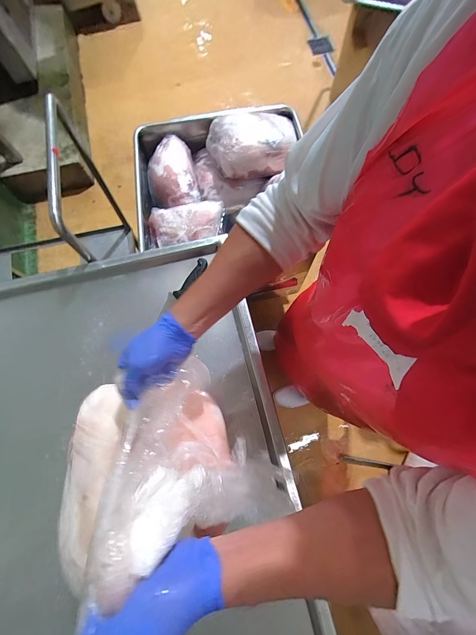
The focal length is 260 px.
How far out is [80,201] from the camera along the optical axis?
1657mm

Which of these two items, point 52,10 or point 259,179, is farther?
point 52,10

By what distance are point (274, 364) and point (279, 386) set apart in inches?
5.37

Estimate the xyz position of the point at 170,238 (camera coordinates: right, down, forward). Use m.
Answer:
(-0.247, -0.289, 0.963)

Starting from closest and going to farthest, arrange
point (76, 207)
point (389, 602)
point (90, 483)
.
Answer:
point (389, 602)
point (90, 483)
point (76, 207)

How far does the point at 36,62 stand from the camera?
5.128 feet

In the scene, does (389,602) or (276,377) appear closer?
(389,602)

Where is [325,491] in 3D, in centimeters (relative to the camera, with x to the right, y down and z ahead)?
(41.7, 82.8, 124.9)

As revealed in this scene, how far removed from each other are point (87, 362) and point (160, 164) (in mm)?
788

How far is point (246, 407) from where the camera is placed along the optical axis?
636mm

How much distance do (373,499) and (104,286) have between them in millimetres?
742

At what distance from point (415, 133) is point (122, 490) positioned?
46.0 cm

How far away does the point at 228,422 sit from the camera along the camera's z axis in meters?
0.624

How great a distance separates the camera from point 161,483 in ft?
1.105

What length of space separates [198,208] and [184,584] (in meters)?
0.969

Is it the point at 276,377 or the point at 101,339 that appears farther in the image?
the point at 276,377

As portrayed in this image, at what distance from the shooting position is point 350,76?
149.9 cm

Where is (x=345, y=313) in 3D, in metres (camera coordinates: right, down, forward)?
(0.117, -0.004, 0.285)

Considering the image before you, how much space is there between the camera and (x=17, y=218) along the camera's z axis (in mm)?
1560

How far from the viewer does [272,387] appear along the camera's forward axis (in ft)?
4.780

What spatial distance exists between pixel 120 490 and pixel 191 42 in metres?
2.810

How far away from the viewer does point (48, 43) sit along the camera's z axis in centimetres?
162.1

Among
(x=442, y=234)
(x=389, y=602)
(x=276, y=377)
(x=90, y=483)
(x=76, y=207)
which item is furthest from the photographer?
(x=76, y=207)
